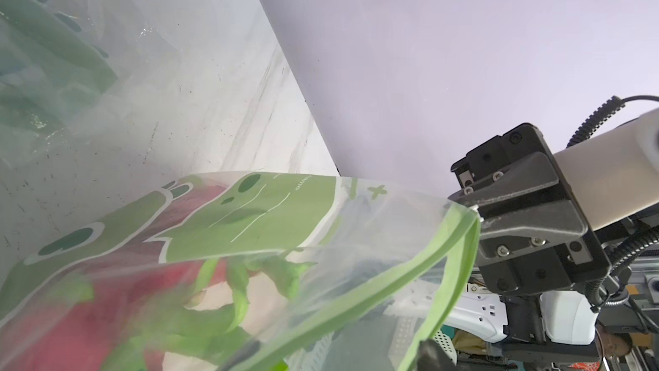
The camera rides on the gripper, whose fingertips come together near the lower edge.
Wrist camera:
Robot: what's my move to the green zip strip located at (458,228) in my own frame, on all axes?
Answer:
The fingertips need to go 53 mm to the right, 15 mm up and 49 mm forward.
